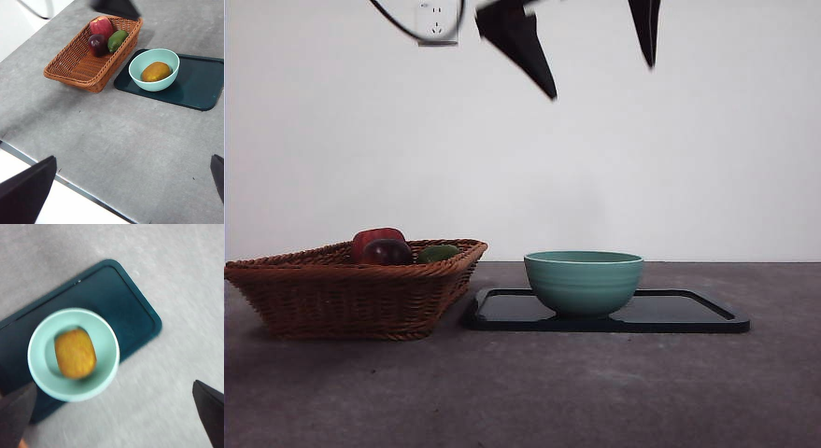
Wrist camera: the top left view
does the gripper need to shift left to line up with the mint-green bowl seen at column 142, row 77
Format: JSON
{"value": false}
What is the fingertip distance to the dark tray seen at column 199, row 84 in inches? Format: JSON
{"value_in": 16.3}
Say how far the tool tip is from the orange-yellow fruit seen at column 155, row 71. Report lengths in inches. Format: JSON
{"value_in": 15.5}
